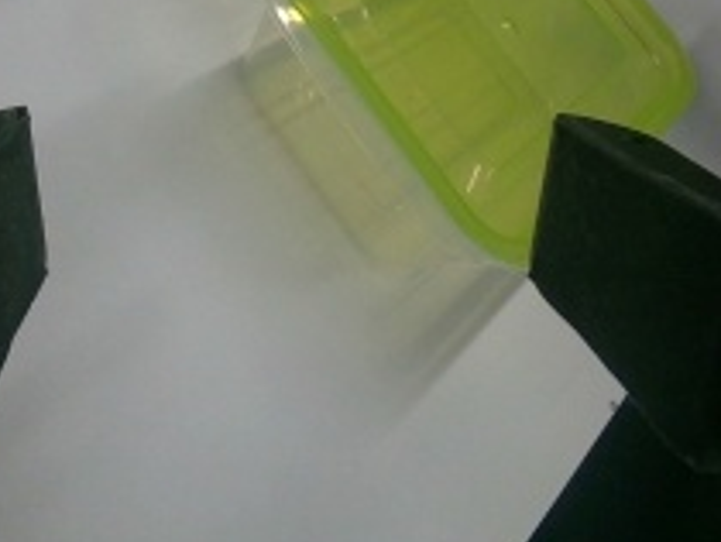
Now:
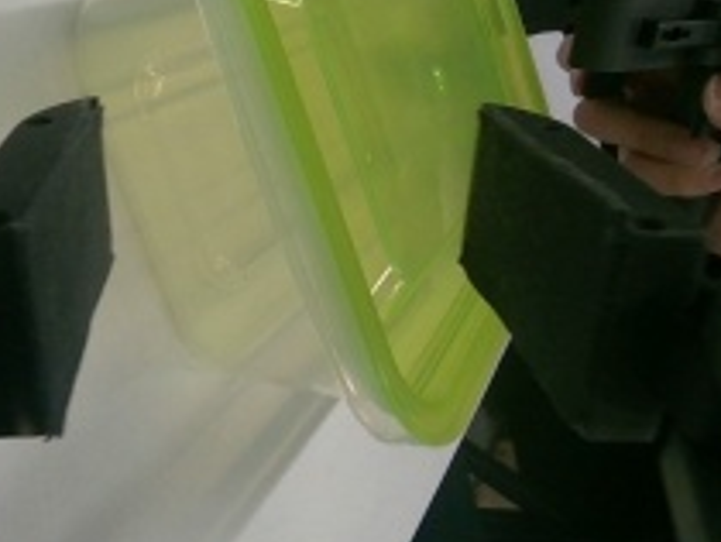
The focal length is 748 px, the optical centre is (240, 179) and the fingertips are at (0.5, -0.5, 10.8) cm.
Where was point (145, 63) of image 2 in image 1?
[298, 81]
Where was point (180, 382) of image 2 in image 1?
[370, 278]
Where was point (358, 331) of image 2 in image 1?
[453, 221]
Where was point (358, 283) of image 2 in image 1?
[449, 192]
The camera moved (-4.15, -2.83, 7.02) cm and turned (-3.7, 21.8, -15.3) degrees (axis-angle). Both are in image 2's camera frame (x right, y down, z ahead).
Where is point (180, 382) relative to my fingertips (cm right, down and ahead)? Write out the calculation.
Match in image 1: (370, 278)
Lens distortion: small
Without the rotation = (370, 278) rotated by (3.7, -21.8, 15.3) degrees = (60, 223)
Parallax in y = 223 - 382 = -159 px
Pixels from centre = 223 - 179 = 44 px
Depth = (focal length × move down - pixels from centre × move ahead) / parallax = (748 × (-2.83) - 44 × 7.02) / (-159) = (-2116.84 - 308.88) / (-159) = -2425.72 / (-159) = 15.3 cm
Right of the camera = (x - centre x) × depth / focal length = (180 - 240) × 15.3 / 748 = -1.2 cm
Down from the camera = (y - centre y) × depth / focal length = (382 - 179) × 15.3 / 748 = 4.2 cm
From the fingertips = (right, down, depth) - fingertips = (-1.2, 4.2, 15.3) - (0.5, -0.5, 10.8) = (-1.7, 4.7, 4.5) cm
Between the fingers? no
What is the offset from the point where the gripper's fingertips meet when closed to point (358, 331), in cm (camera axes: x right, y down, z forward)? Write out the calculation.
Match in image 1: (453, 221)
Lens distortion: small
Without the rotation = (453, 221) rotated by (3.7, -21.8, 15.3) degrees = (154, 188)
Parallax in x = 154 - 358 = -204 px
Pixels from centre = 154 - 240 = -86 px
Depth = (focal length × move right - pixels from centre × move ahead) / parallax = (748 × (-4.15) - (-86) × 7.02) / (-204) = (-3104.2 - (-603.72)) / (-204) = -2500.48 / (-204) = 12.3 cm
Right of the camera = (x - centre x) × depth / focal length = (358 - 240) × 12.3 / 748 = 1.9 cm
Down from the camera = (y - centre y) × depth / focal length = (331 - 179) × 12.3 / 748 = 2.5 cm
From the fingertips = (right, down, depth) - fingertips = (1.9, 2.5, 12.3) - (0.5, -0.5, 10.8) = (1.4, 3.0, 1.5) cm
Between the fingers? no
